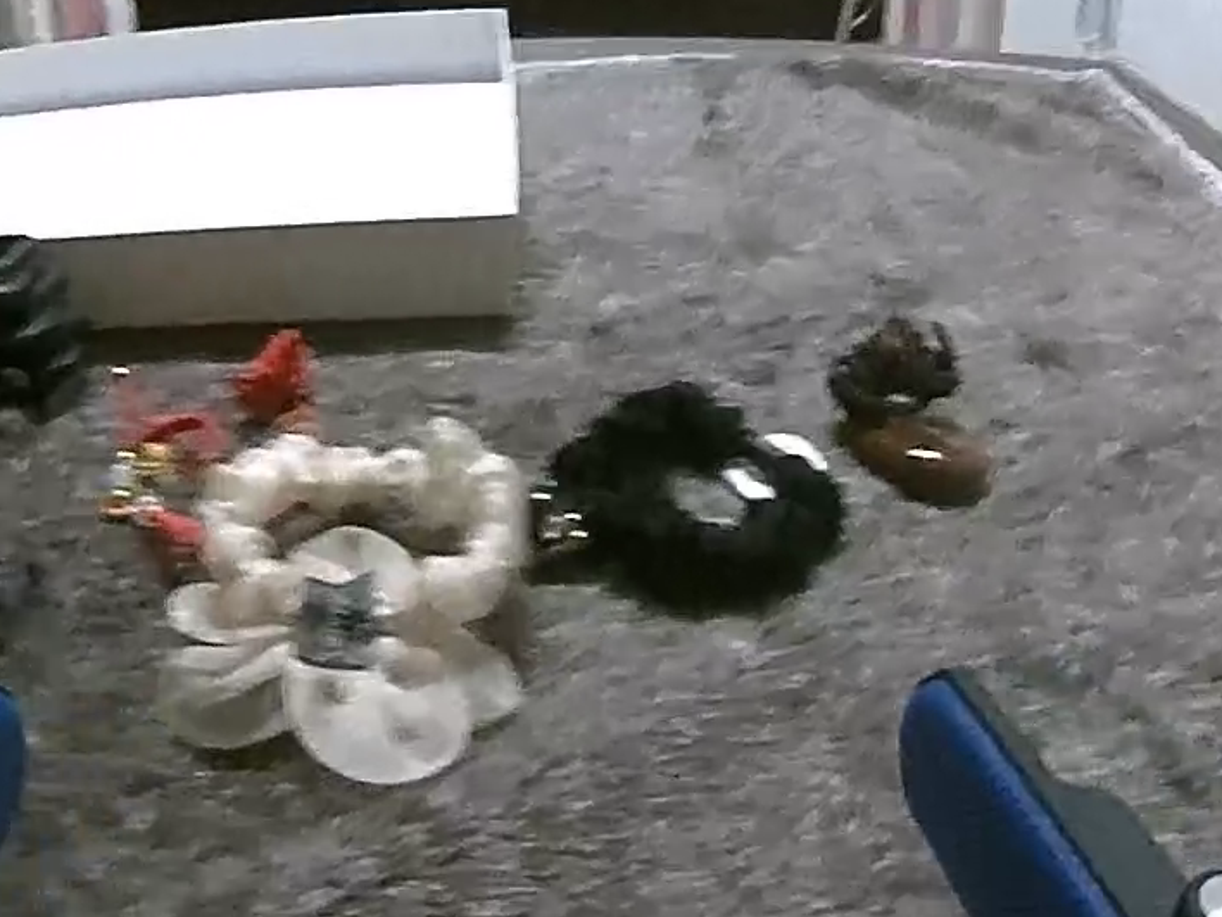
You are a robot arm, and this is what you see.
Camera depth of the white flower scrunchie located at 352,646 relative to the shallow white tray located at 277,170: closer.
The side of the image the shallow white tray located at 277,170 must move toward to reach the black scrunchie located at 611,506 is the right.
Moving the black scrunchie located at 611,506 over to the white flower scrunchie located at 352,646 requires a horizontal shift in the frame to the left.
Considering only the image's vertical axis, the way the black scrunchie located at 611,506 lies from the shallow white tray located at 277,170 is down.
